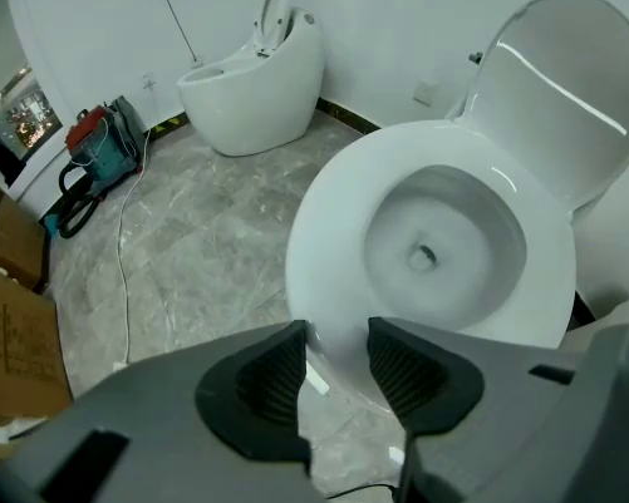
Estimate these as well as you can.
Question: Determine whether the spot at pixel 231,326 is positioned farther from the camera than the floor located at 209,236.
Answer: no

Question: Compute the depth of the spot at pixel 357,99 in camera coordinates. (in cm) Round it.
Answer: approx. 81 cm

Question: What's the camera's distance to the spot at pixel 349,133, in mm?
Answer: approx. 934 mm

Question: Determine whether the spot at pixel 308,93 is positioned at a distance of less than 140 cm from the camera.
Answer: yes

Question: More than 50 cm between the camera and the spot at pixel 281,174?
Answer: yes

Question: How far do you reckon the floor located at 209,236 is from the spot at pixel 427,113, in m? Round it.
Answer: approx. 1.02 m

